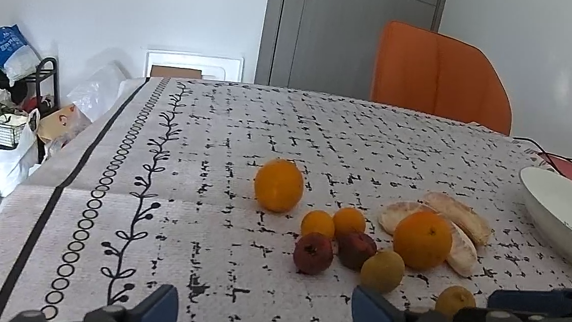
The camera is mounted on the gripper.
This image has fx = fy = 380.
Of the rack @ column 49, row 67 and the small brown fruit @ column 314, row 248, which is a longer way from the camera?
the rack
